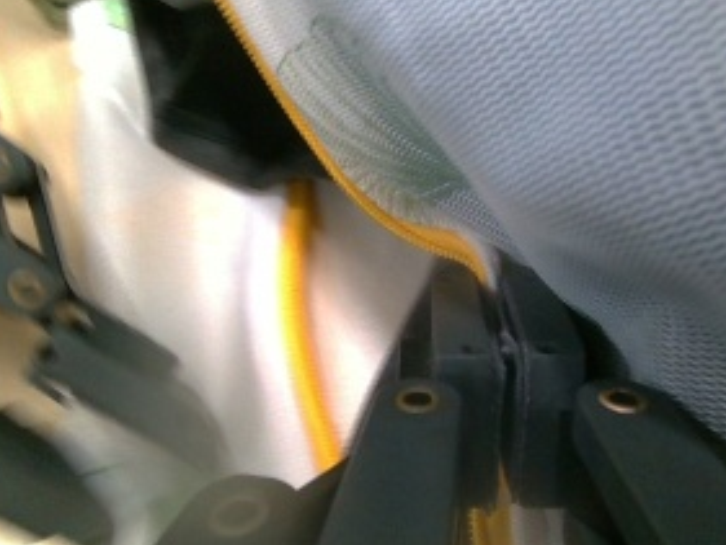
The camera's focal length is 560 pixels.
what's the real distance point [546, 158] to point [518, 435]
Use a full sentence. The actual distance between point [546, 158] and point [518, 435] is close to 3.9cm.
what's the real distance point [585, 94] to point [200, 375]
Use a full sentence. The actual distance between point [585, 94] and point [200, 375] is close to 11.7cm.
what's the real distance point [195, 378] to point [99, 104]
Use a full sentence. The actual distance between point [195, 378] and point [99, 104] is close to 11.4cm.
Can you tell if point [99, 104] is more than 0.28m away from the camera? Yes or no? no
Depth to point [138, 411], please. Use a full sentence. Point [138, 411] lies at roughly 14.3cm from the camera.
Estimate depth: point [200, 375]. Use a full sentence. The camera is separated from point [200, 375] by 14.9cm.
